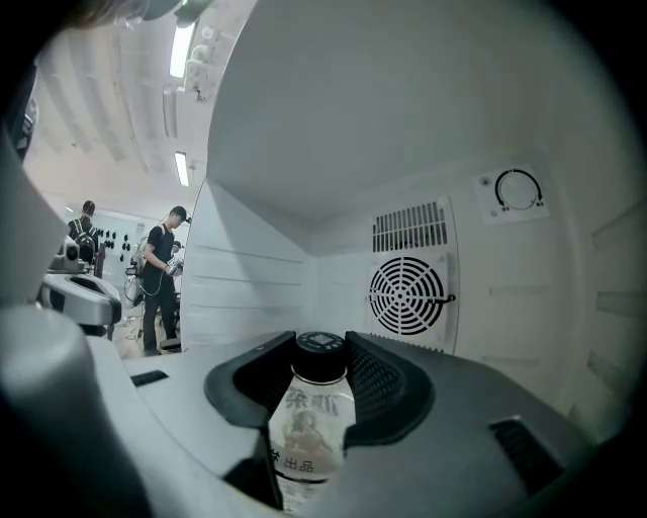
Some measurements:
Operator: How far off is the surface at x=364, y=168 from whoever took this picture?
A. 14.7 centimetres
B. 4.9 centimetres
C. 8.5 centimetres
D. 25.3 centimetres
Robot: A.
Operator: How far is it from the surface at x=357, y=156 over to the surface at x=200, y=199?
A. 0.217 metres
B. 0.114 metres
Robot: A.
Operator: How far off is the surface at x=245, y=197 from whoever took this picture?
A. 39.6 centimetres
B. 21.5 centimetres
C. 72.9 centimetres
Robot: B.
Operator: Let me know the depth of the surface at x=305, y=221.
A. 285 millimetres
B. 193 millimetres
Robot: A.
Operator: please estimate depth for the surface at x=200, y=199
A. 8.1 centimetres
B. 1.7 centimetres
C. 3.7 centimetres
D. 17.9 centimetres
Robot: D.
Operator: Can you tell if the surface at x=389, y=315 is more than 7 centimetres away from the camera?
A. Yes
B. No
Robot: A.
